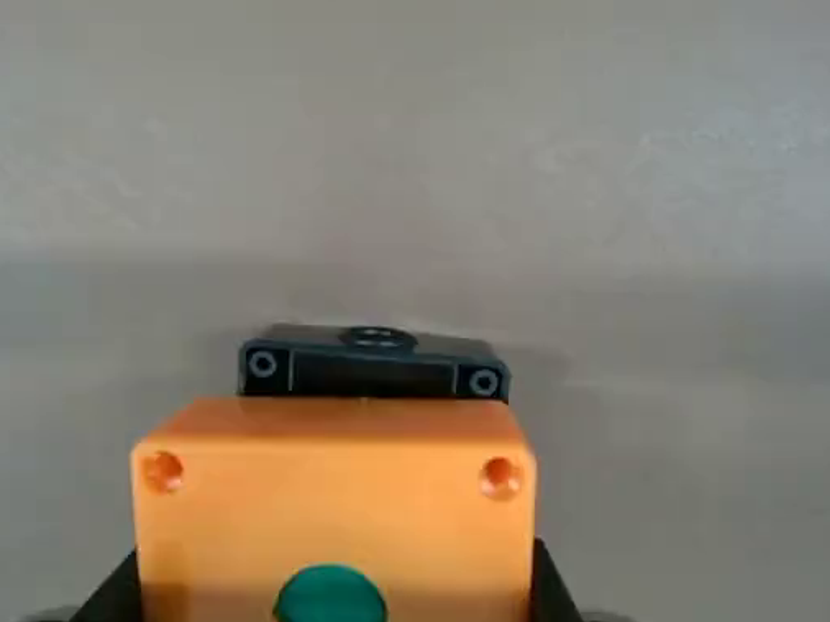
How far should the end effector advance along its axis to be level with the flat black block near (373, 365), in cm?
Approx. 1.1cm.
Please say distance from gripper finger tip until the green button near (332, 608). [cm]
Approx. 3.2cm.
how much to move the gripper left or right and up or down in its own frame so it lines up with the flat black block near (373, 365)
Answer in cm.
Right 0.6cm, up 4.5cm.
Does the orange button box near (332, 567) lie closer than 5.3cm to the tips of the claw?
Yes.
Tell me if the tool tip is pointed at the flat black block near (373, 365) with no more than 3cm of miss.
No.
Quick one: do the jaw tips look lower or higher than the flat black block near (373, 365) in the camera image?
Lower.
